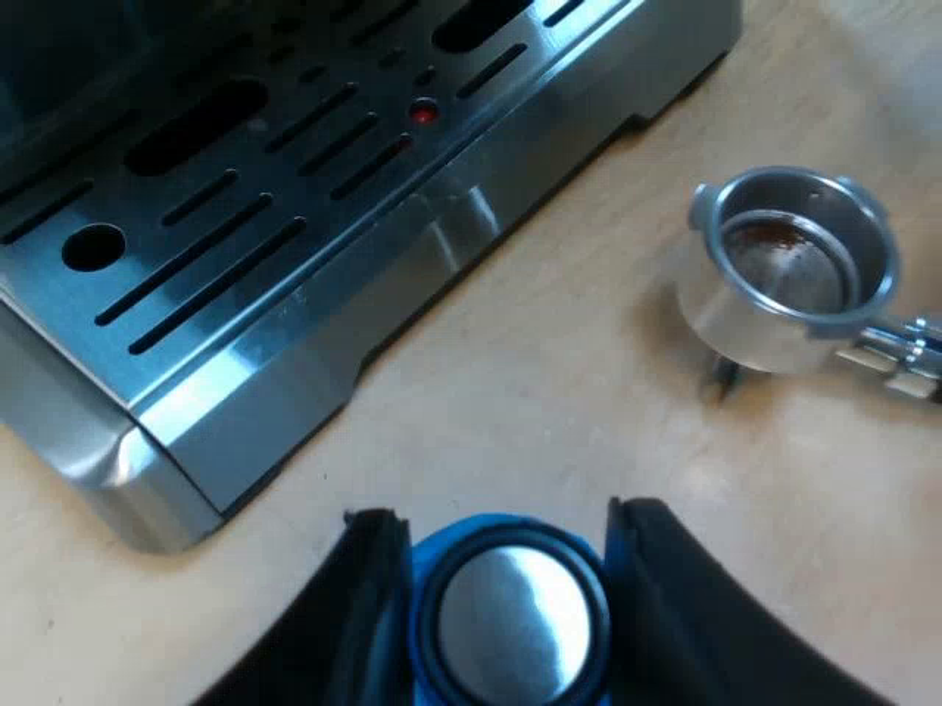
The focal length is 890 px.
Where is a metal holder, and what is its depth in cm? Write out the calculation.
Position in the image: (789, 283)
Edges: (807, 369), (821, 174)
Size in pixels = sqrt((821 - 807)**2 + (369 - 174)**2) = 196 px
Real size ~ 6.3 cm
Distance = focal length * real size / size in pixels = 890 * 6.3 / 196 = 28.6 cm
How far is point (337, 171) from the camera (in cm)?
29.3
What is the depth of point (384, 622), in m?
0.095
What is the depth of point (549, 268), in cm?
34.5
